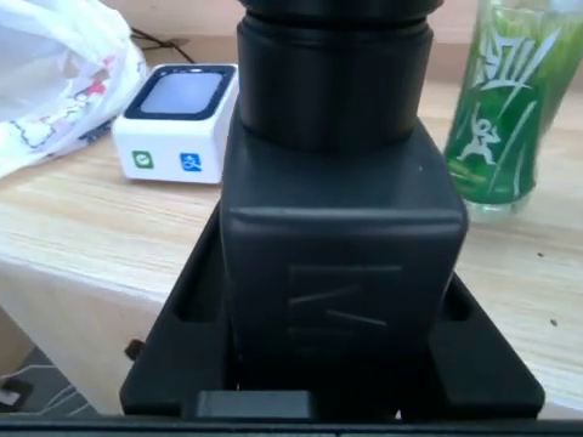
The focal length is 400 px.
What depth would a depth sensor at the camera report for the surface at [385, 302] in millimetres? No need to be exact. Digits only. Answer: 66
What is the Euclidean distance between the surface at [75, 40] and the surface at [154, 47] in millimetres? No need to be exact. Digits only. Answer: 143
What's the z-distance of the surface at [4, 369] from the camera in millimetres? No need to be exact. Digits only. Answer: 1189
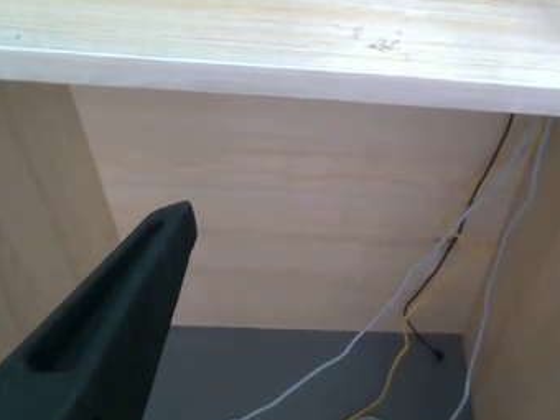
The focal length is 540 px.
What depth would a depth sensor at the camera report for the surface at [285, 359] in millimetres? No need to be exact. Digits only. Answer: 1231
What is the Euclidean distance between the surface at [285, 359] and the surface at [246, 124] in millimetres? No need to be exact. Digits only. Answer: 582
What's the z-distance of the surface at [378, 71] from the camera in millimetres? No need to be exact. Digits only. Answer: 276
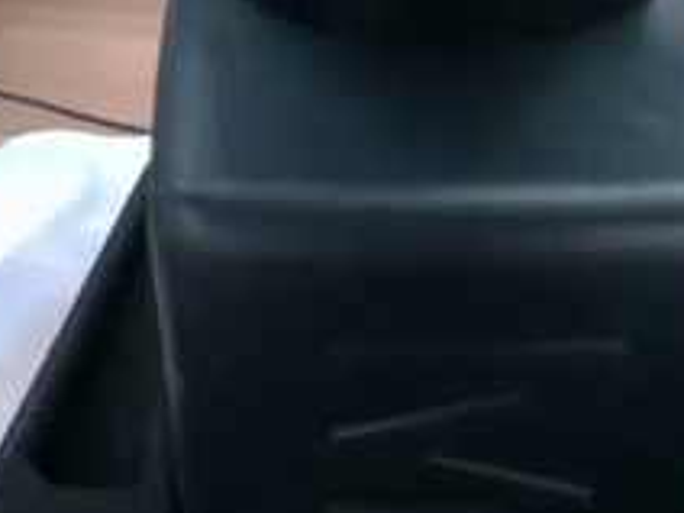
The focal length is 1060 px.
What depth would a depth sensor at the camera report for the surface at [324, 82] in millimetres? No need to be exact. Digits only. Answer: 62
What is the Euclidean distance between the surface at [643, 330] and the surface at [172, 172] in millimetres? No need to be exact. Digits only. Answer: 28
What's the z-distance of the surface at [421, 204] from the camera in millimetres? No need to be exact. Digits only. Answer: 56
